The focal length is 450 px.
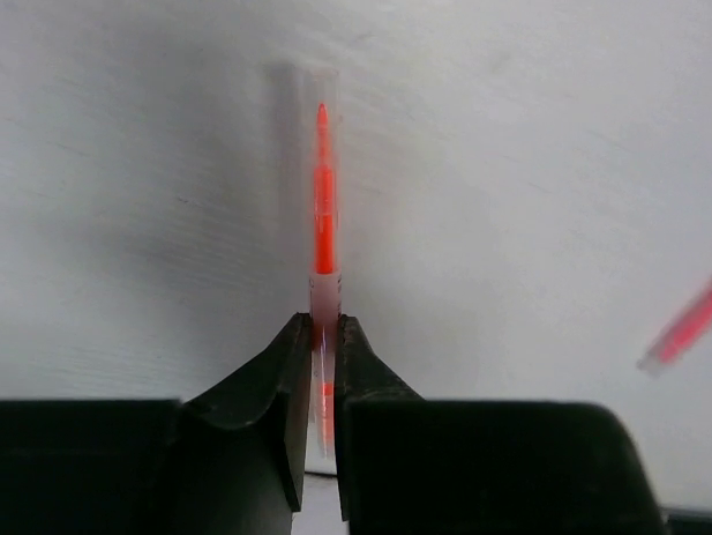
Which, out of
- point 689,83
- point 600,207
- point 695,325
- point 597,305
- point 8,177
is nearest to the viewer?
point 8,177

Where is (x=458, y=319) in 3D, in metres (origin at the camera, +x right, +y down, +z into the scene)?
(0.043, 0.022, 0.192)

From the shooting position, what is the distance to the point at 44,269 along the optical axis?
5.75 inches

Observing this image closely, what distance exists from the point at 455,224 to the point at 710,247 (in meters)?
0.12

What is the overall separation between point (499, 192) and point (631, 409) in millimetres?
180

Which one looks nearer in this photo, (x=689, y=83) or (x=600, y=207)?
(x=689, y=83)

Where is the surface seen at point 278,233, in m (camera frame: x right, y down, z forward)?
(-0.026, -0.011, 0.154)

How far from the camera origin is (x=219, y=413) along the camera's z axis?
71 mm

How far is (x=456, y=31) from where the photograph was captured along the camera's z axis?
0.418 feet

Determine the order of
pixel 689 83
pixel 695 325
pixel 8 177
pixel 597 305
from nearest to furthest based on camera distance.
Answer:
pixel 8 177 → pixel 689 83 → pixel 597 305 → pixel 695 325

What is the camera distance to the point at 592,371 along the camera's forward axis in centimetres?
23.1

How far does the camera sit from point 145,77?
12.0 centimetres

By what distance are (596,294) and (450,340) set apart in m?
0.07

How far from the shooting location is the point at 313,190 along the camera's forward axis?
14.7 centimetres

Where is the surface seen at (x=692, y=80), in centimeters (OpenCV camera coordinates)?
(10.8, -6.0, 14.9)

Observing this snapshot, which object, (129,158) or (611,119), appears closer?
(129,158)

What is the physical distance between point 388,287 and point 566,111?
8.5 centimetres

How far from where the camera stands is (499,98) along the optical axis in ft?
0.46

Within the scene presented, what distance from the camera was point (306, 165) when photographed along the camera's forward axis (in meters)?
0.14

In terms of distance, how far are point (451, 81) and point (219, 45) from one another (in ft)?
0.22

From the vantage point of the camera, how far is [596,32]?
134 millimetres

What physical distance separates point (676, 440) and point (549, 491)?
0.34 m

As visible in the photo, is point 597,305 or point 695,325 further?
point 695,325
